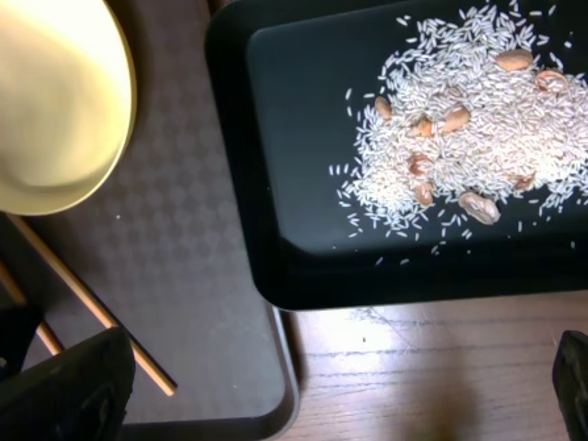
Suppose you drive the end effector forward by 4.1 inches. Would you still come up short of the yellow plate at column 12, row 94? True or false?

True.

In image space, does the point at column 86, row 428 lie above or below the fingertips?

The point at column 86, row 428 appears below the fingertips in the 2D image.

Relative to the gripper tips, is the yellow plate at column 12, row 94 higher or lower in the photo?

The yellow plate at column 12, row 94 is higher in the photo.

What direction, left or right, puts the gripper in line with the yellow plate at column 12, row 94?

That's left.

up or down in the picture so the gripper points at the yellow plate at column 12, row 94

Up, toward the yellow plate at column 12, row 94.

